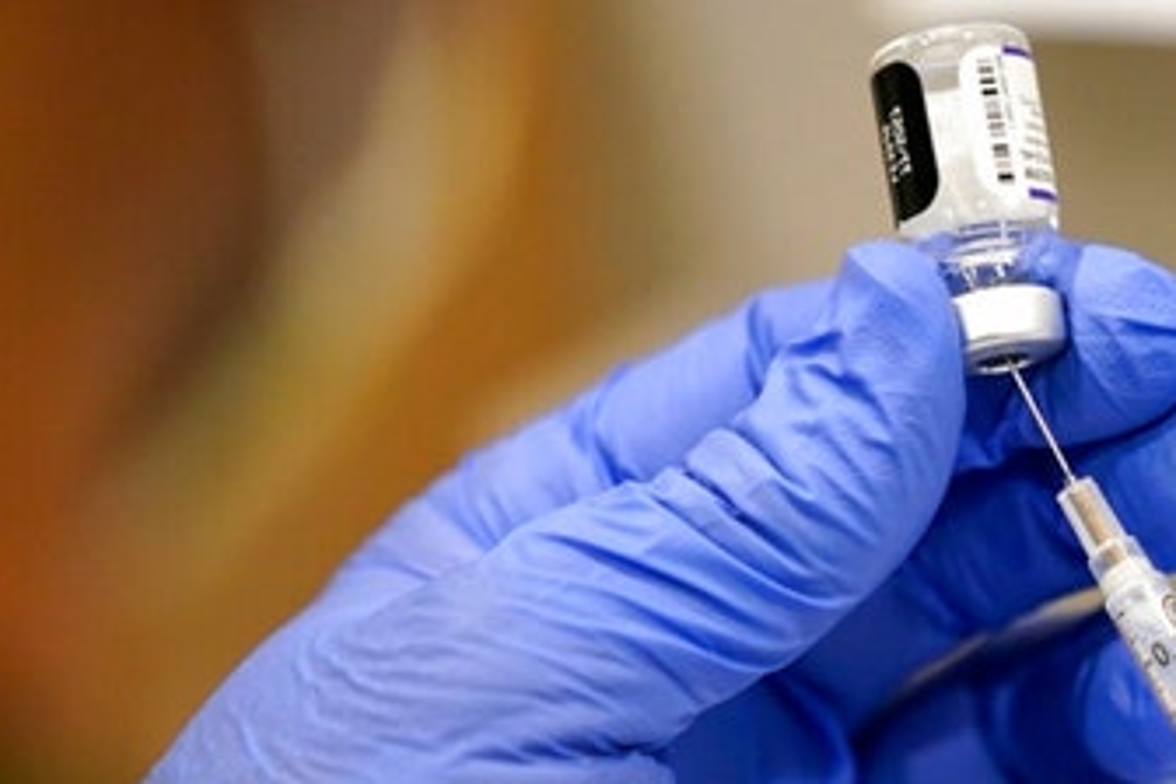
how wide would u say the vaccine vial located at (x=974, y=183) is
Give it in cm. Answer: approx. 1.6 cm
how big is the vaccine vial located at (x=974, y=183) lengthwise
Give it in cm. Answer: approx. 3.4 cm
